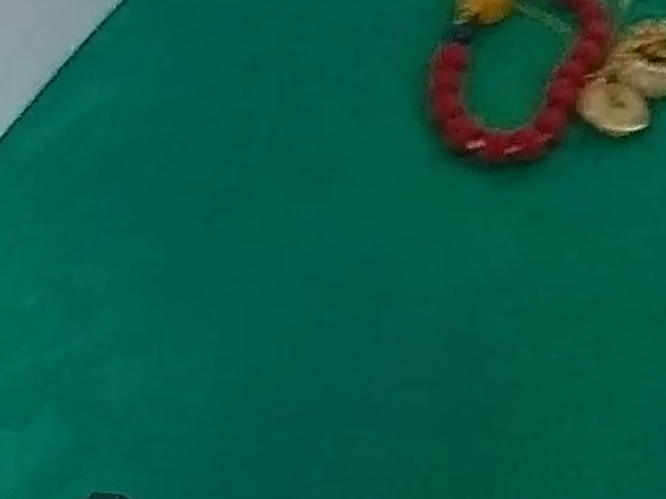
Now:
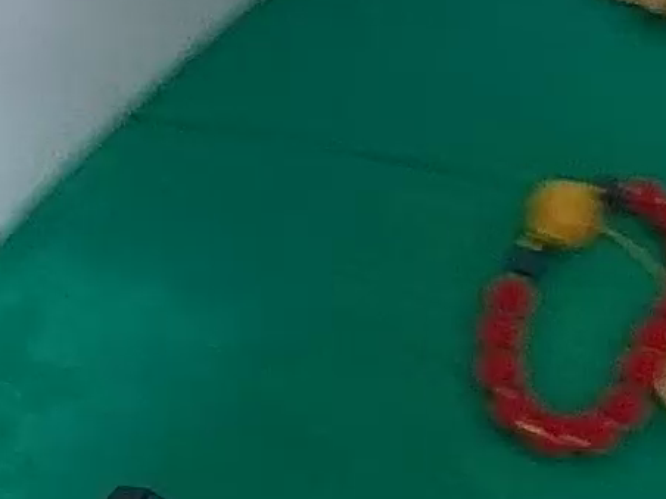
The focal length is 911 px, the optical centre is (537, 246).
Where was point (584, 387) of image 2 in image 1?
[516, 112]
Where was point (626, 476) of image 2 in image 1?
[559, 175]
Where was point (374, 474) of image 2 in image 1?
[356, 194]
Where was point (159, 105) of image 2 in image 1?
out of view
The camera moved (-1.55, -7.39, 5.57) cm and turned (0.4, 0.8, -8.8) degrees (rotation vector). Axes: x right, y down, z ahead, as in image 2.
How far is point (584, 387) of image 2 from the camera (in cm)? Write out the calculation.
Same point in image 1: (516, 112)
Lens distortion: small
With the camera's turn undone = (516, 112) rotated by (-0.4, -0.8, 8.8) degrees = (524, 116)
Disparity in y = 116 - 387 = -271 px
Pixels from centre = 116 - 246 = -130 px
Depth = (focal length × move down - pixels from centre × move ahead) / disparity = (911 × (-7.39) - (-130) × 5.57) / (-271) = (-6732.29 - (-724.1)) / (-271) = -6008.19 / (-271) = 22.2 cm
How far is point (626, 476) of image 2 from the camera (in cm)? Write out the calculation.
Same point in image 1: (559, 175)
Lens distortion: small
With the camera's turn undone = (559, 175) rotated by (-0.4, -0.8, 8.8) degrees = (556, 185)
Disparity in y = 185 - 476 = -291 px
Pixels from centre = 185 - 246 = -61 px
Depth = (focal length × move down - pixels from centre × move ahead) / disparity = (911 × (-7.39) - (-61) × 5.57) / (-291) = (-6732.29 - (-339.77)) / (-291) = -6392.52 / (-291) = 22.0 cm
